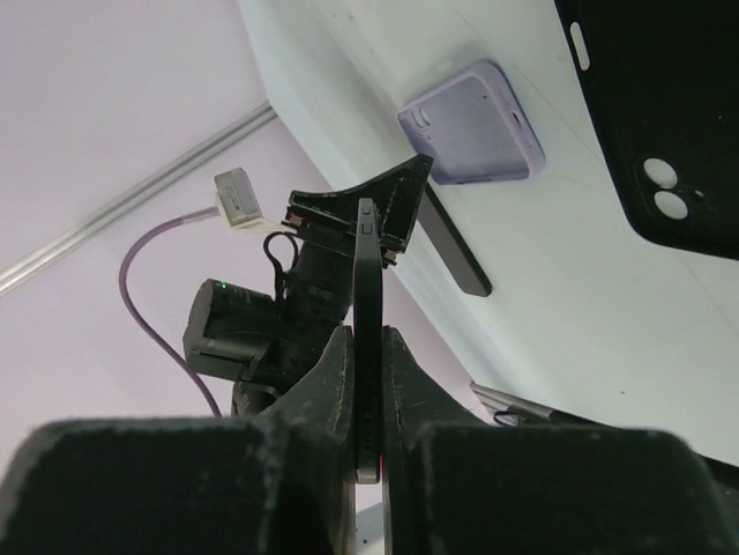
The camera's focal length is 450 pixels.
[INFO] the spot at <470, 214> depth: 41.6 centimetres.
[INFO] viewer distance to the spot at <157, 187>: 92.5 centimetres.
[INFO] straight-line distance the spot at <470, 214> to the spot at <528, 464>: 39.9 centimetres.
[INFO] distant one of the spot at <648, 394>, the spot at <105, 309>: The spot at <105, 309>.
[INFO] the spot at <134, 392> z distance from camera: 88.4 centimetres.
[INFO] the spot at <528, 464> camera range: 3.1 centimetres.
